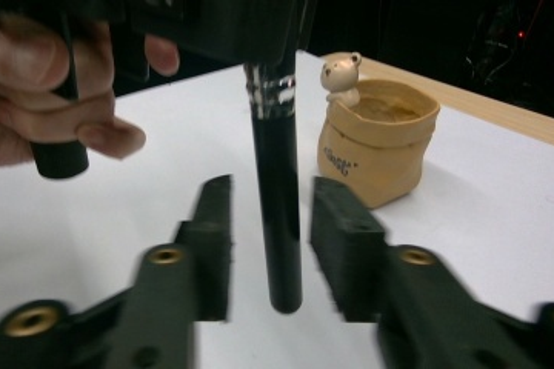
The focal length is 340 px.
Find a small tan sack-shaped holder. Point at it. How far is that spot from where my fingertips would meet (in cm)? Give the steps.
Where the fingertips would meet: pixel (270, 203), depth: about 11.2 cm
Small tan sack-shaped holder: pixel (374, 137), depth: about 22.4 cm
Forward = object depth - fingertip depth = 22.4 - 11.2 = 11.2 cm
Right of the fingertips: about 7.9 cm
Down from the fingertips: about -3.8 cm
Straight-line distance = sqrt(forward^2 + right^2 + down^2) = sqrt(11.2^2 + 7.9^2 + (-3.8)^2) = 14.2 cm
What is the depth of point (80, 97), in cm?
13.5
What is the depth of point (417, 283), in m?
0.060
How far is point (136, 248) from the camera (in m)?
0.249
